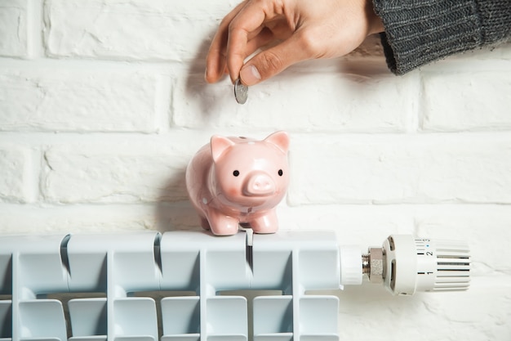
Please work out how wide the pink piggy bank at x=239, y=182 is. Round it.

9 cm

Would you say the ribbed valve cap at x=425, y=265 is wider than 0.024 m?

yes

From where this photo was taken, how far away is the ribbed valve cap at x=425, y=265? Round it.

69 cm

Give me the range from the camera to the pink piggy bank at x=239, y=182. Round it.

65 cm

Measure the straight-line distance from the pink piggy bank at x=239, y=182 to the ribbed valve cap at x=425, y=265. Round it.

18 cm

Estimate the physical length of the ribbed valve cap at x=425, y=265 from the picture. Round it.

7 cm

